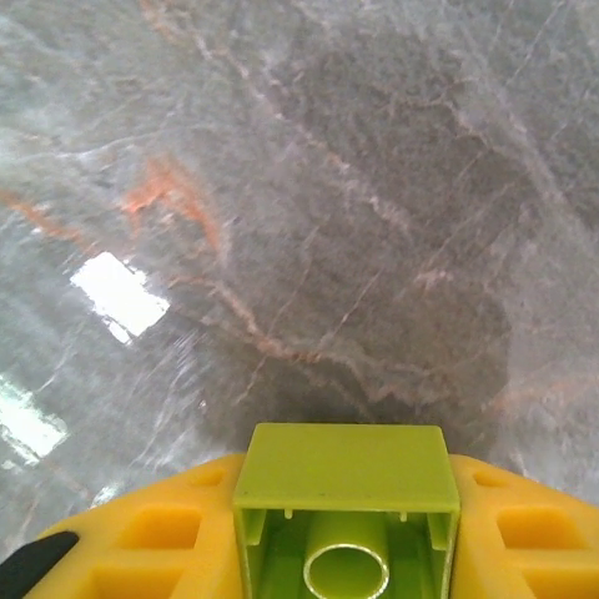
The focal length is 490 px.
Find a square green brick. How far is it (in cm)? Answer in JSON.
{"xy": [348, 508], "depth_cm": 6.9}
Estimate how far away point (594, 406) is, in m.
0.093
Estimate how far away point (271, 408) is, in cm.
9.6
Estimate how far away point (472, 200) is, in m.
0.081
